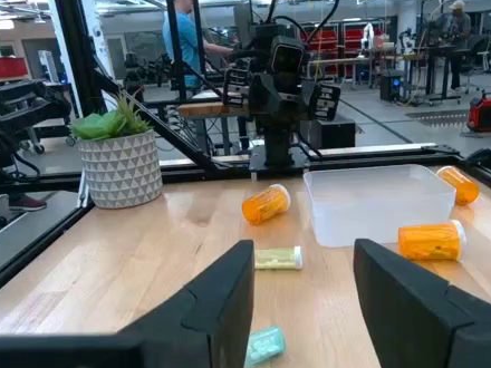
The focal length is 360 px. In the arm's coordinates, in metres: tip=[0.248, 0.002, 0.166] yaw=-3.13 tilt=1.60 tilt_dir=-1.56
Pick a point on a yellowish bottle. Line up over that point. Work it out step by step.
Yellowish bottle: pixel (278, 260)
Spot straight below the gripper: below the picture
Error right in the picture ≈ -0.020 m
Error up in the picture ≈ 0.280 m
Picture right, in the arm's axes = (cos(yaw), sin(yaw)) = (cos(-3.13), sin(-3.13)) = (-1.000, -0.012)
Picture up, in the arm's axes = (-sin(yaw), cos(yaw)) = (0.012, -1.000)
Move = error right × picture right + error up × picture up = -0.020 × (-1.000, -0.012) + 0.280 × (0.012, -1.000) = (0.023, -0.280) m
Goal = tip + move = (0.248, 0.002) + (0.023, -0.280) = (0.271, -0.278) m
Distance to move = √(0.023² + (-0.280)²) = 0.281 m
Lined up to begin with (within 0.02 m)? 0.281 ≥ 0.02, so no
